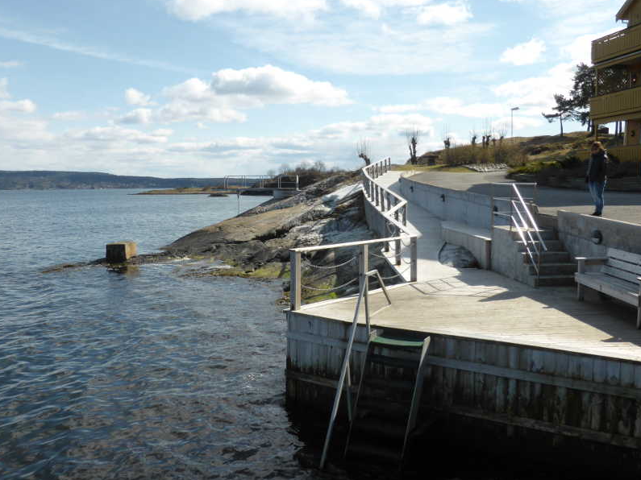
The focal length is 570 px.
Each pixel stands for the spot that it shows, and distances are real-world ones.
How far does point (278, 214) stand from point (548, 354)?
2712 centimetres

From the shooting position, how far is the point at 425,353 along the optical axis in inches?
284

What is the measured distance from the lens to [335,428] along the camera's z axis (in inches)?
314

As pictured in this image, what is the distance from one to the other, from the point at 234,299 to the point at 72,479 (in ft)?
34.4

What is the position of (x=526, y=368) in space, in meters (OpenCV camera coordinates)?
(2.47, 1.54, 6.63)

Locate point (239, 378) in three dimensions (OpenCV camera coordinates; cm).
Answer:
(-149, 257, 1062)

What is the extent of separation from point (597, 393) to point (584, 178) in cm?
1917

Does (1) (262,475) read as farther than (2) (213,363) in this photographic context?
No

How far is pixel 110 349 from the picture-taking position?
12899mm

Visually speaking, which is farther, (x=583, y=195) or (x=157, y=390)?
(x=583, y=195)

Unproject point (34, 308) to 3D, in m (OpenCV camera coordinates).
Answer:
(-8.58, 2.07, 17.54)

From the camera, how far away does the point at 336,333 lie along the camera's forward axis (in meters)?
8.17

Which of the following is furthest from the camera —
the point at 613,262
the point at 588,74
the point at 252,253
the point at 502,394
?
the point at 588,74

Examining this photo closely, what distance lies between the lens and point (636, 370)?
6.00 metres

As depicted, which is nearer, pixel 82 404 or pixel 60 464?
pixel 60 464

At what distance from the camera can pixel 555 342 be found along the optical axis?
6825 millimetres

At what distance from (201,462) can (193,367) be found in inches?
154

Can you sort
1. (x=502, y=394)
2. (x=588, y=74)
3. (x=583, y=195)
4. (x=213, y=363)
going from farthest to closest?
(x=588, y=74)
(x=583, y=195)
(x=213, y=363)
(x=502, y=394)

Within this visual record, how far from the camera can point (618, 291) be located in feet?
25.7

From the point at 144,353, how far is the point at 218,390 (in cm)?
312

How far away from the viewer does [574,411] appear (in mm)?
6373

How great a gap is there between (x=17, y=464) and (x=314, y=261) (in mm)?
13274

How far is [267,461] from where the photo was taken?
24.6 ft
